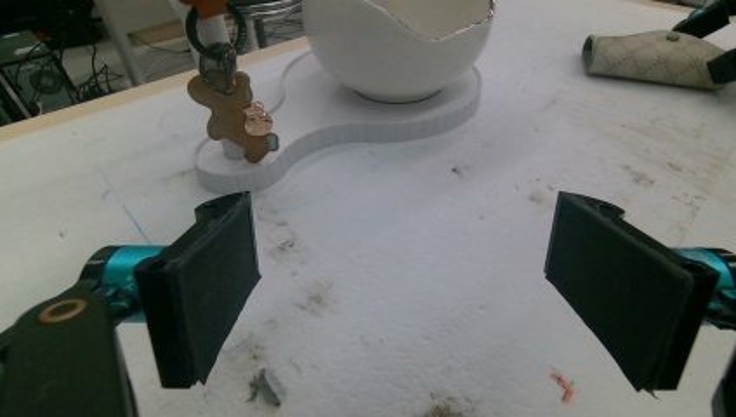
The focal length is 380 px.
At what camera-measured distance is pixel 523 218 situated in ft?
0.705

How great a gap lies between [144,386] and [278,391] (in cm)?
5.3

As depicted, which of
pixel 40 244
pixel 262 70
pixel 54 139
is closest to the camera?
pixel 40 244

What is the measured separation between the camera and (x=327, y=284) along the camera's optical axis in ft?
0.598

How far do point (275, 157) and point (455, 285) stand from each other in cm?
13.4

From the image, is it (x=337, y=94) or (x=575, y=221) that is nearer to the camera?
(x=575, y=221)

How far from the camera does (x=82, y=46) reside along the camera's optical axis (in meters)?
2.067

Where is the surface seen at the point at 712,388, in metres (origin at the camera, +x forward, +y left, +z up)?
(0.146, -0.134, -0.070)

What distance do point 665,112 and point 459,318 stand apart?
0.907ft

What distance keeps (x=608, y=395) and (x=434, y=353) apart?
67mm

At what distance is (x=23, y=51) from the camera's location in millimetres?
1211

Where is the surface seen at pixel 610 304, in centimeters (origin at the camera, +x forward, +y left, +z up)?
(8.0, -5.2, -2.1)

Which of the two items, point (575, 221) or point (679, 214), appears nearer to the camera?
point (575, 221)

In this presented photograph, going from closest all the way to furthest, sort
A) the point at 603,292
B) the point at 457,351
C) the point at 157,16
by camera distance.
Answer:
the point at 603,292 < the point at 457,351 < the point at 157,16

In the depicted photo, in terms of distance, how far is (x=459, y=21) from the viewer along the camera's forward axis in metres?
0.297

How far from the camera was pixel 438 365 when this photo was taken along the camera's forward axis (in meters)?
0.152

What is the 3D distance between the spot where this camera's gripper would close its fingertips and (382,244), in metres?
0.088

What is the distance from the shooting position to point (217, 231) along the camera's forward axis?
0.266 feet

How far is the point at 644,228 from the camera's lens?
208 millimetres

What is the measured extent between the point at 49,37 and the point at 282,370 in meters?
2.672

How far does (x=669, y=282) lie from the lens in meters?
0.066

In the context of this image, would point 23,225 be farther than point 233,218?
Yes

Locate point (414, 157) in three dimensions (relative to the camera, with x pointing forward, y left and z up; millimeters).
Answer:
(259, -31, 35)

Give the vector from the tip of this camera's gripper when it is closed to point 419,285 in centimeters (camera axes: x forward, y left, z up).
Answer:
(6.8, -1.5, -3.0)

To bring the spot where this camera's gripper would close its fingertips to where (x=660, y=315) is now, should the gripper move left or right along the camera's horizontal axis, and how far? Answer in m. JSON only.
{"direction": "right", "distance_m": 0.043}

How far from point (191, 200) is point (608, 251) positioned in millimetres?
216

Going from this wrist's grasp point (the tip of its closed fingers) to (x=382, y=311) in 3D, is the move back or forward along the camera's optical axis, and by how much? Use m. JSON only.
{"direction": "forward", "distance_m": 0.057}
